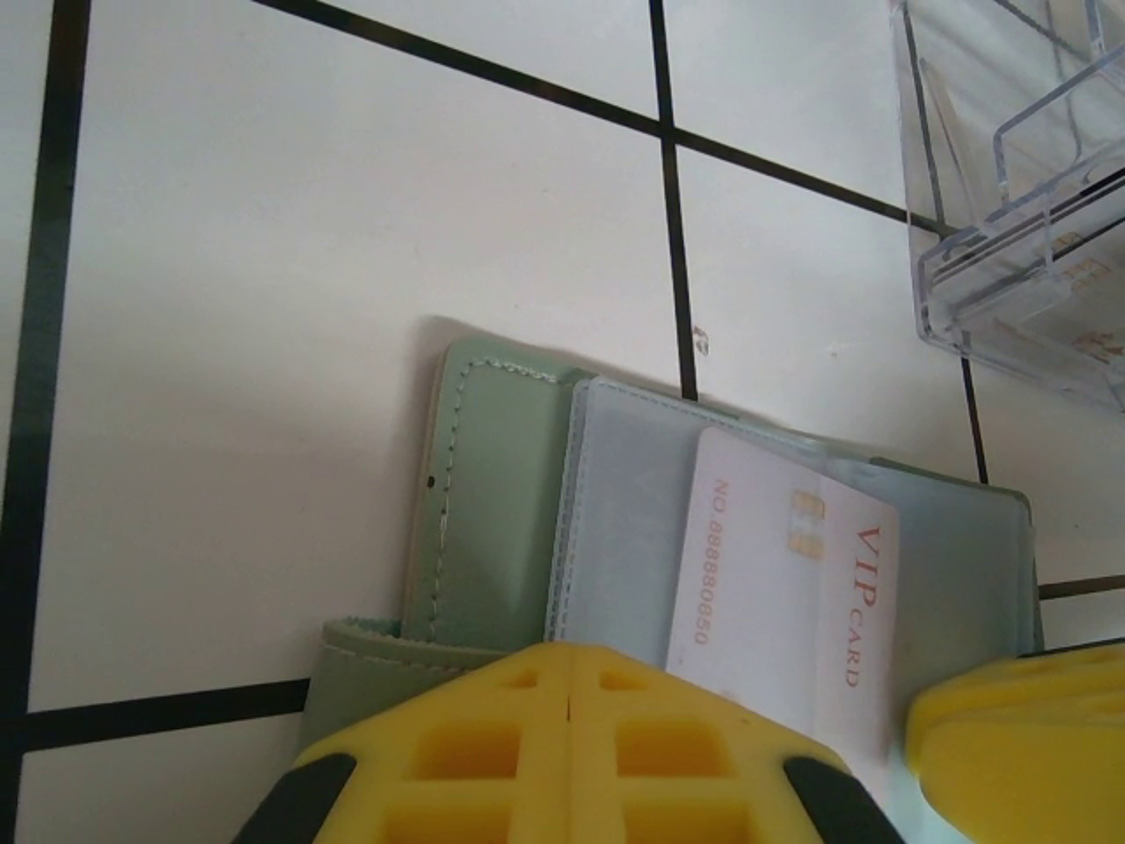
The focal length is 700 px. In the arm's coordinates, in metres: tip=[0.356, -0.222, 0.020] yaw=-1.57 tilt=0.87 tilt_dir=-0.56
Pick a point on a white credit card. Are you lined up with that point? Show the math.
White credit card: at (783, 619)
Spot straight below the gripper: (523, 671)
Gap right in the picture ≈ 0.045 m
Gap up in the picture ≈ 0.007 m
Picture right, in the arm's axes = (cos(yaw), sin(yaw)) = (cos(-1.57), sin(-1.57)) = (0.001, -1.000)
Picture up, in the arm's axes = (-sin(yaw), cos(yaw)) = (1.000, 0.001)
Move = gap right * picture right + gap up * picture up = 0.045 * (0.001, -1.000) + 0.007 * (1.000, 0.001) = (0.007, -0.045) m
Target = tip + move = (0.356, -0.222) + (0.007, -0.045) = (0.363, -0.267) m
Distance to move = sqrt(0.007^2 + (-0.045)^2) = 0.046 m
Lined up (within 0.02 m)? 0.046 >= 0.02, so no
